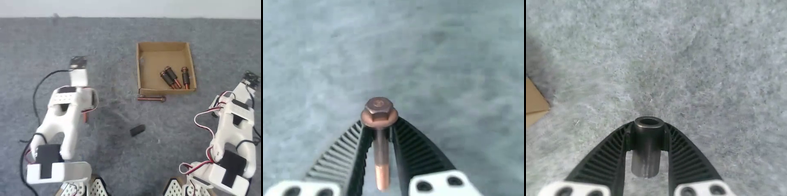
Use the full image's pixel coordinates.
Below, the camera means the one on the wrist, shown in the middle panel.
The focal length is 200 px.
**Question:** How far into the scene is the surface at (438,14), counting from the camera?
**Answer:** About 13.2 cm

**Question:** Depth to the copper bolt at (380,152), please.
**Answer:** About 12.4 cm

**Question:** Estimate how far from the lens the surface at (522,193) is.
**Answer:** About 14.9 cm

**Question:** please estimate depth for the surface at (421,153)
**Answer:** About 9.2 cm

